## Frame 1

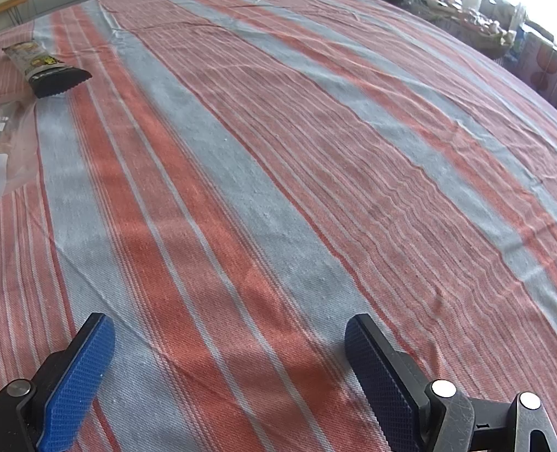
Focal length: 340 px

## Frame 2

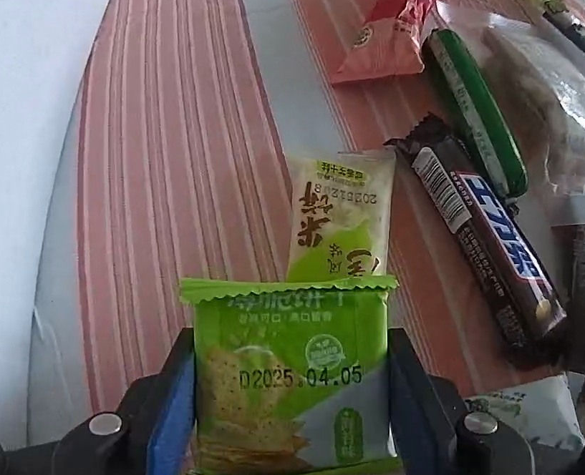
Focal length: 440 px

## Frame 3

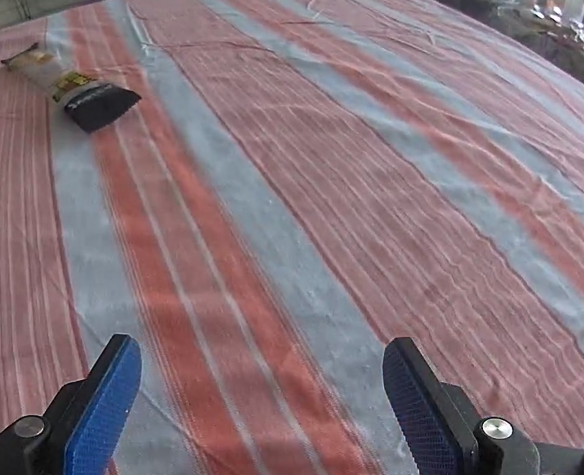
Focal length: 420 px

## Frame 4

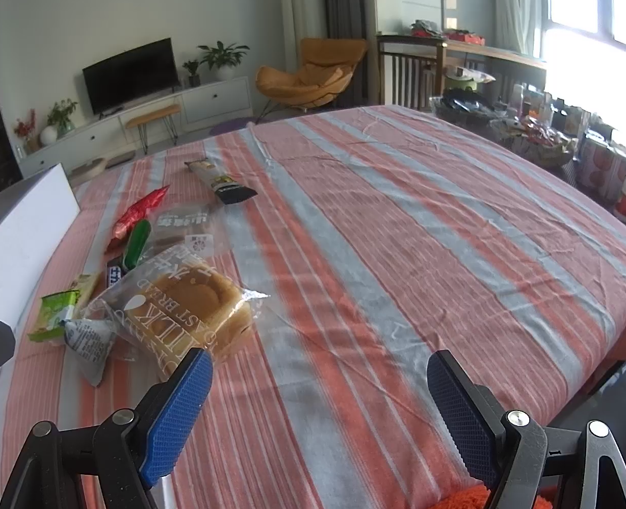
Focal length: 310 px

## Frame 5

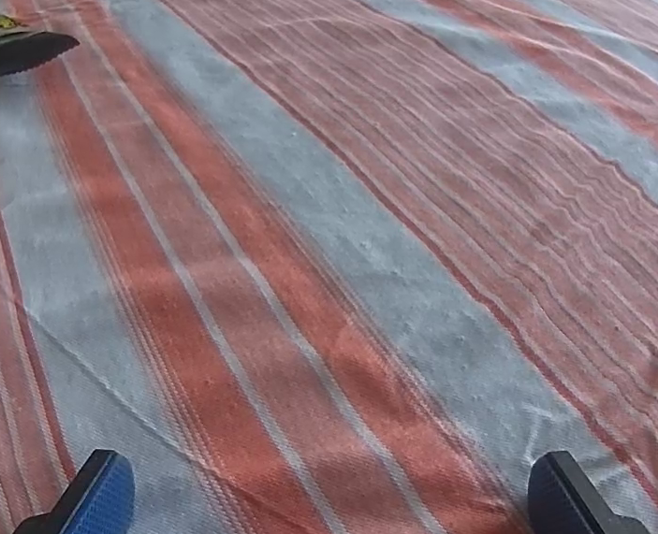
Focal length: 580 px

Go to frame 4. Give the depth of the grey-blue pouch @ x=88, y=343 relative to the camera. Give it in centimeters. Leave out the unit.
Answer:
19.2
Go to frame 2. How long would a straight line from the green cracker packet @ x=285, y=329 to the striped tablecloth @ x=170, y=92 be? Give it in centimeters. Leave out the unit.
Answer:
12.7
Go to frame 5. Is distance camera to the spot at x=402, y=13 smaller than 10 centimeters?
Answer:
no
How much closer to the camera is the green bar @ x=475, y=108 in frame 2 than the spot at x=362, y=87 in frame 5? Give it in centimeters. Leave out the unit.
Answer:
4.8
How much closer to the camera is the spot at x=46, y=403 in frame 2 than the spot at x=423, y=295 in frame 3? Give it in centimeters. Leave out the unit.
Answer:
5.1
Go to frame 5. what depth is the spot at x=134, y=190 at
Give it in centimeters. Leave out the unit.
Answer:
17.8
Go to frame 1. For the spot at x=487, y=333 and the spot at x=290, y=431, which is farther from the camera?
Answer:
spot at x=487, y=333
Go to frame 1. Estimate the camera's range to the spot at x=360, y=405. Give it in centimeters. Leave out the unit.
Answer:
10.5
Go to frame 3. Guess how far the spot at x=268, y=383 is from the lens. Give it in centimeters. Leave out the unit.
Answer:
14.4
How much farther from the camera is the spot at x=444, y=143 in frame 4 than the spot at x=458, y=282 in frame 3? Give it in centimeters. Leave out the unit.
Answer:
33.0
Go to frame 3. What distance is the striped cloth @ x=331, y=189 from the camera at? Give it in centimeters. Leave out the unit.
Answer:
21.8
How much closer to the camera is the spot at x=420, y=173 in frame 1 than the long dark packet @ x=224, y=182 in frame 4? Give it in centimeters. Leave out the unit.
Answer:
21.0
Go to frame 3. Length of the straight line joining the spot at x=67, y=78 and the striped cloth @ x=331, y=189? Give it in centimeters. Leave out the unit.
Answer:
20.9
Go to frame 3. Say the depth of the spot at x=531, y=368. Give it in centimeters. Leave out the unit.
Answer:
15.1
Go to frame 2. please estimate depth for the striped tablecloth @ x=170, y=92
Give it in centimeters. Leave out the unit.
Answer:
18.3
